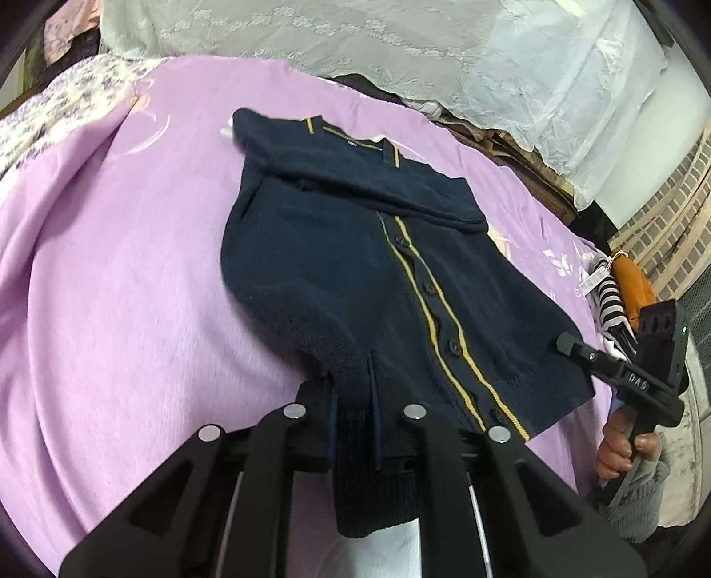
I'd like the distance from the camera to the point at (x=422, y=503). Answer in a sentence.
Relative to the camera, the point at (x=422, y=503) sits at a depth of 4.6 cm.
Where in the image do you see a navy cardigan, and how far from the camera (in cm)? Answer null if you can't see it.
(x=355, y=266), 20.2 cm
